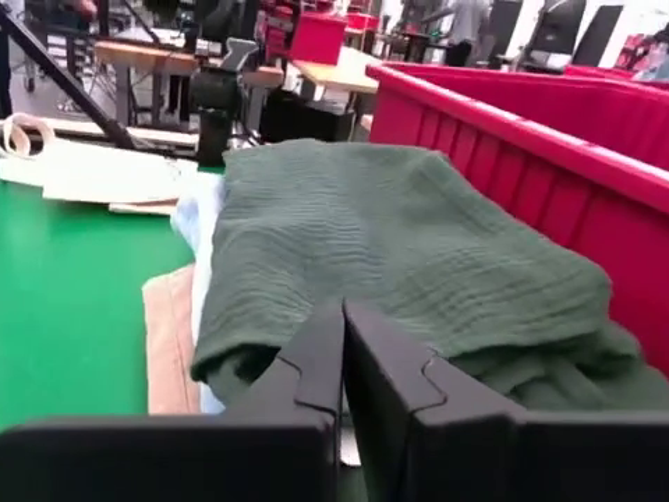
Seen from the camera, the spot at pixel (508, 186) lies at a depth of 39.0 cm.
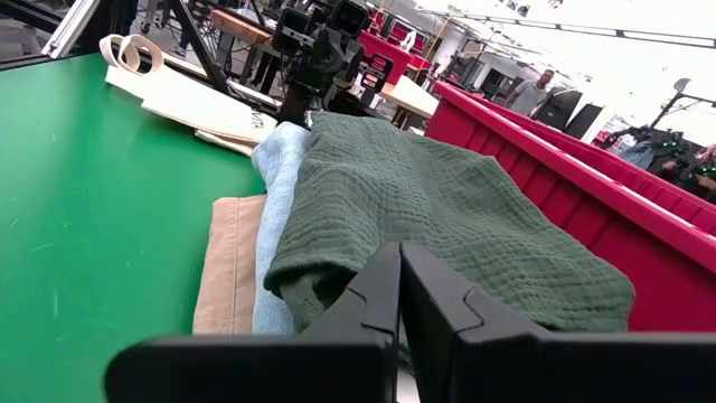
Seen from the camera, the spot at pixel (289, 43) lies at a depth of 52.7 cm.
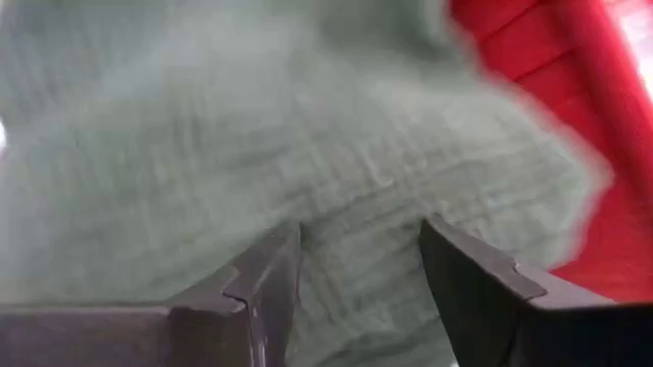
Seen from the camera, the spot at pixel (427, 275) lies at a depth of 10.0 cm.
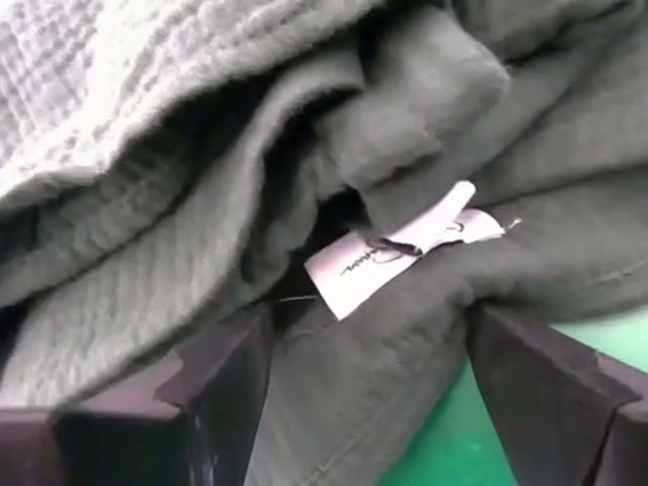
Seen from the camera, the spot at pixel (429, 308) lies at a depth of 10.2 cm.
